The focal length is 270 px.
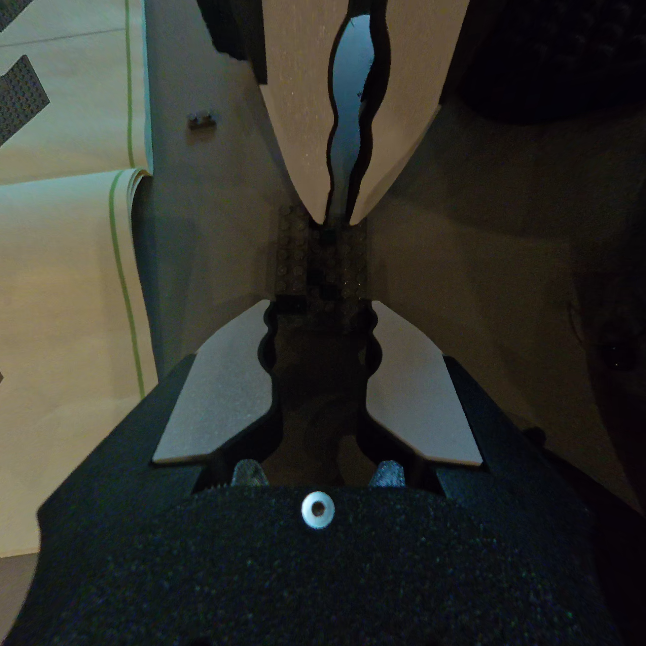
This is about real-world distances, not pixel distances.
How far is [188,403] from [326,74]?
0.371 feet

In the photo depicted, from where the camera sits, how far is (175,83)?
168 millimetres

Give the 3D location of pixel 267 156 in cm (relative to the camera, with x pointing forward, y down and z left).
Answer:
(16.1, -9.9, 3.3)

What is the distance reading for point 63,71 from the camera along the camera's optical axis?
0.165 metres

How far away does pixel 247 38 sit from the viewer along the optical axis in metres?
0.084

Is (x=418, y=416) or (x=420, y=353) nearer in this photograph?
(x=418, y=416)

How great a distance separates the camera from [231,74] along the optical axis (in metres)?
0.169

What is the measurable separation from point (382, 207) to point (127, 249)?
0.134 metres

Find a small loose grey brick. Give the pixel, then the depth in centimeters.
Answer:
[200, 120], 16.0 centimeters

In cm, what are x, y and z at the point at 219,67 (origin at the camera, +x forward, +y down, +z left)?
(17.0, -16.0, 6.5)

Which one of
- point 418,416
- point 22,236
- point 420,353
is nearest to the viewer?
point 418,416

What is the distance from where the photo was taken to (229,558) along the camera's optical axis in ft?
0.141

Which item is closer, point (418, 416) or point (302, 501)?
point (302, 501)

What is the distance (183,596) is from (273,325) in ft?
0.299

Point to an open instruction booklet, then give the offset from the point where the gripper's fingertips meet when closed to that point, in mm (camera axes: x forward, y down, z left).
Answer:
(70,262), offset (-13, -20, 120)

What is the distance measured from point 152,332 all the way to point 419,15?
169 mm

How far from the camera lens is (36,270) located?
13.0 cm

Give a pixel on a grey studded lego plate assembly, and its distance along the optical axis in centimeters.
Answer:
(335, 265), 14.8 centimeters

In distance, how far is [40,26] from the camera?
0.171 meters

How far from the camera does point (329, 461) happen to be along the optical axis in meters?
0.136
